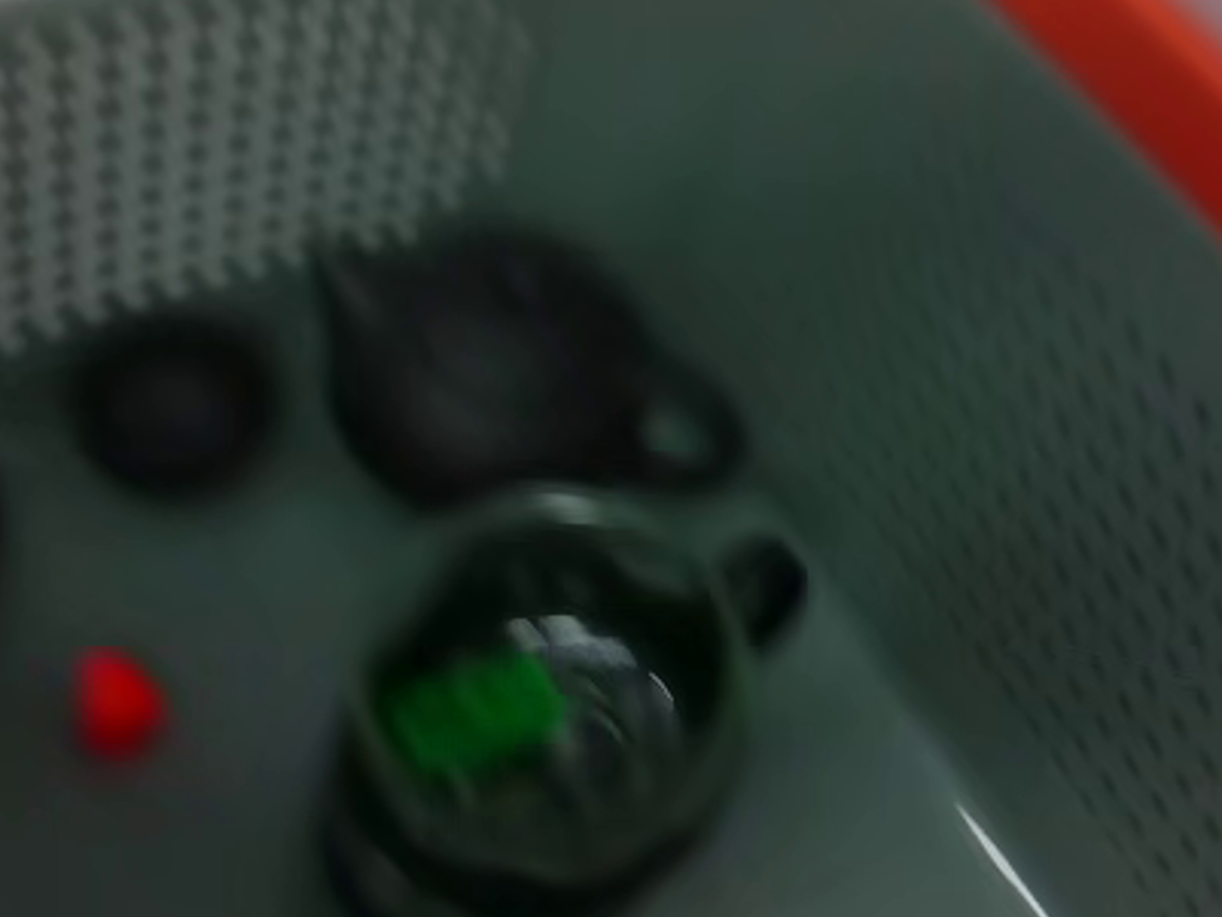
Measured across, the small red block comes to 1.9 cm.
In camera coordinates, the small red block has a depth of 39.8 cm.
